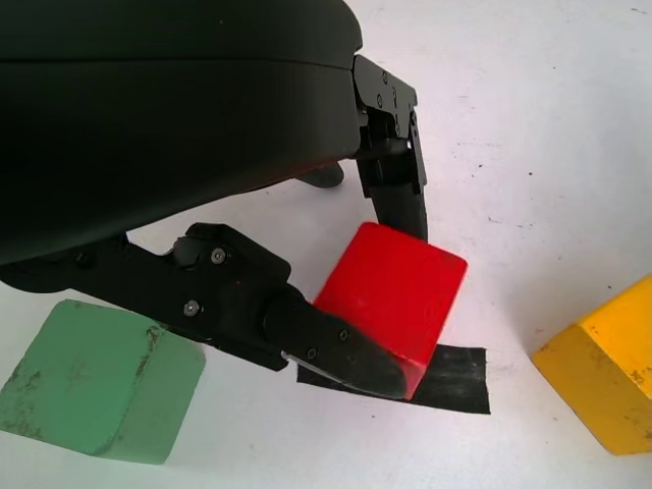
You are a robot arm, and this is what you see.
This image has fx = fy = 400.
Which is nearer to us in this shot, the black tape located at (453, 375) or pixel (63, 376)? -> pixel (63, 376)
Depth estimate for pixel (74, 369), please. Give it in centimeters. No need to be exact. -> 15 cm
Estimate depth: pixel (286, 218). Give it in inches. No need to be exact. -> 9 in
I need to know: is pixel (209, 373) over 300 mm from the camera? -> no
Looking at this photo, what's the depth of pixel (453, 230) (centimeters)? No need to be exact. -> 23 cm
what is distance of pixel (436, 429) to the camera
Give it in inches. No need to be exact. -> 7 in
